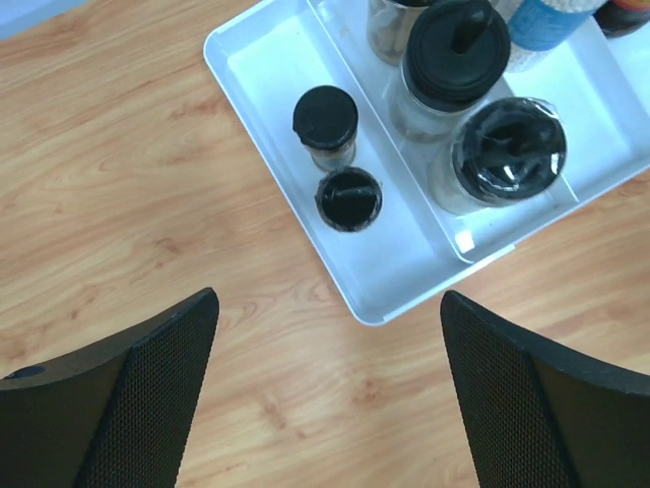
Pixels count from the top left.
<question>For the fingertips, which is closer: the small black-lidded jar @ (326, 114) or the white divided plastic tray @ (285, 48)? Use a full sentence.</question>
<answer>Looking at the small black-lidded jar @ (326, 114) and the white divided plastic tray, the one closer to the robot's fingers is the small black-lidded jar.</answer>
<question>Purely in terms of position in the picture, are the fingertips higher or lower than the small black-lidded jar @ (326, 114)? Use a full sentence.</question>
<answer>The fingertips are lower in the picture.</answer>
